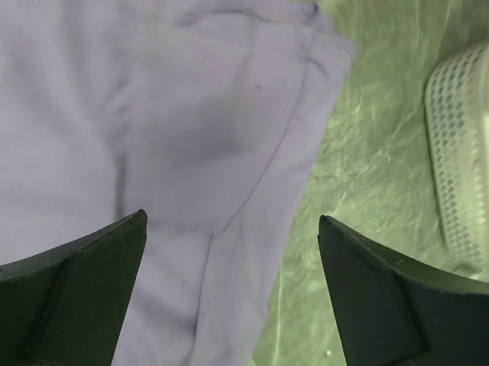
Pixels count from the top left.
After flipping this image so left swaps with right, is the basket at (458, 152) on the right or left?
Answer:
Left
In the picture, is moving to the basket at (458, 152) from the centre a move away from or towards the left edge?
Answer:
Away from
